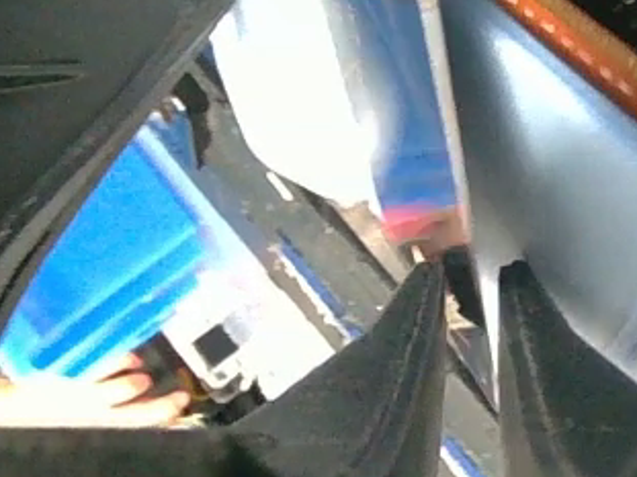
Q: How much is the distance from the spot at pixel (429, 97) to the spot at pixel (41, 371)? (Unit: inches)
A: 15.0 inches
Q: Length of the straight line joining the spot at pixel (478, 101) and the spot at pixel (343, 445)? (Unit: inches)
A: 2.3 inches
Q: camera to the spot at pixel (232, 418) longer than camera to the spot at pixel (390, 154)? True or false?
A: False
